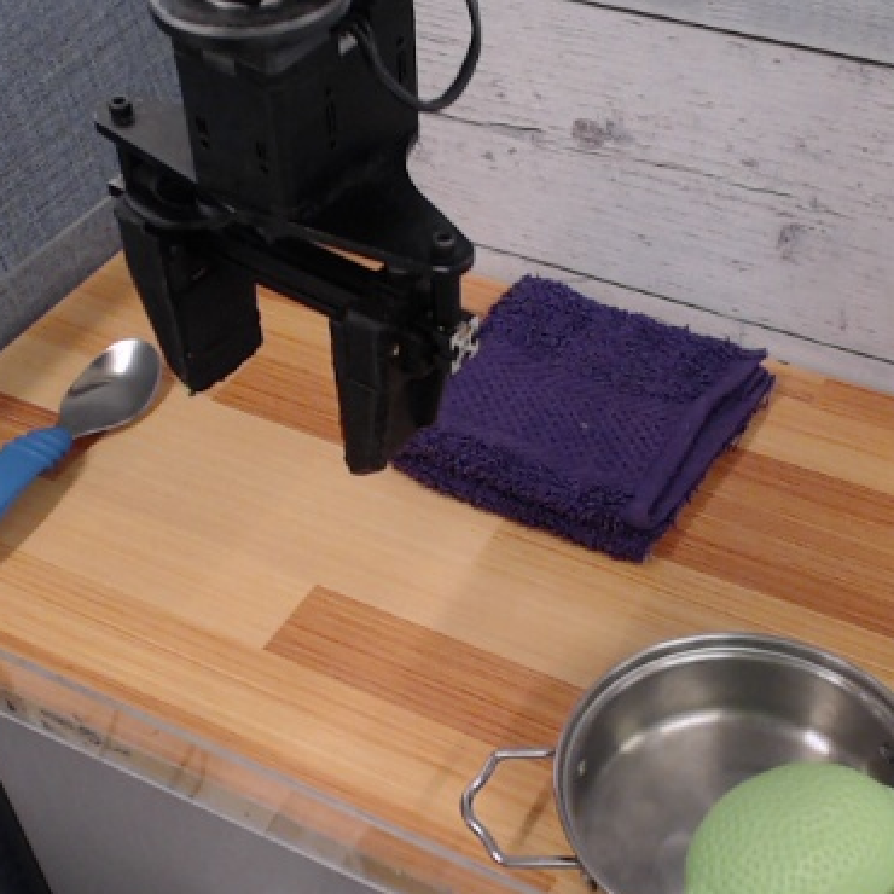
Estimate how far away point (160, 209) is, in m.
0.339
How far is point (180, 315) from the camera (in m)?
0.354
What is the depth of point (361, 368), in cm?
31.8
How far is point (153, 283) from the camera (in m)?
0.348
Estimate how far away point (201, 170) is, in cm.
31.6
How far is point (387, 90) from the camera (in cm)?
31.7
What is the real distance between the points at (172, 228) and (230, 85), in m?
0.054
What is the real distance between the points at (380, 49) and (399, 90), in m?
0.013
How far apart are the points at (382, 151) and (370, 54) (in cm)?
2.4
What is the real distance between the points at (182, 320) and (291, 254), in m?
0.040
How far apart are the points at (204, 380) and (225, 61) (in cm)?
10.1
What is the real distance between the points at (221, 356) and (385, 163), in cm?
7.7
